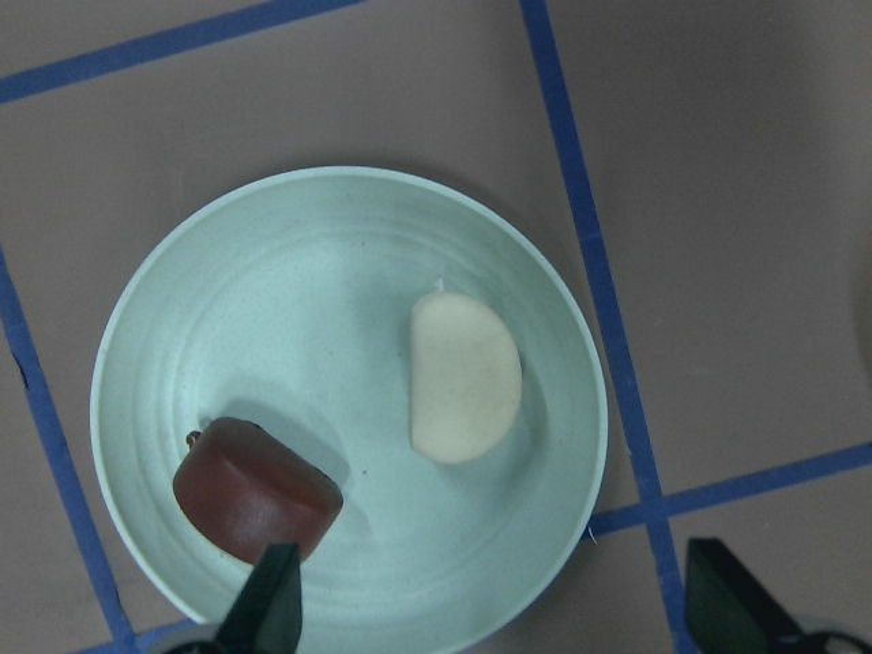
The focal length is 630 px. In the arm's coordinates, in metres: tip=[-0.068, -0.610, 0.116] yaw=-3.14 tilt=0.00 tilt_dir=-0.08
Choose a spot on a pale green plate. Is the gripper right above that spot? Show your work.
Pale green plate: at (265, 314)
Going straight down, the gripper lands at: (473, 462)
Gap right in the picture ~ -0.084 m
Gap up in the picture ~ 0.053 m
Picture right, in the arm's axes = (cos(yaw), sin(yaw)) = (cos(-3.14), sin(-3.14)) = (-1.000, -0.002)
Picture up, in the arm's axes = (-sin(yaw), cos(yaw)) = (0.002, -1.000)
Move = gap right * picture right + gap up * picture up = -0.084 * (-1.000, -0.002) + 0.053 * (0.002, -1.000) = (0.084, -0.053) m
Goal = tip + move = (-0.068, -0.610) + (0.084, -0.053) = (0.016, -0.663) m
Length of the move = sqrt(0.084**2 + (-0.053)**2) = 0.099 m
Lined up (within 0.02 m)? 0.099 >= 0.02, so no
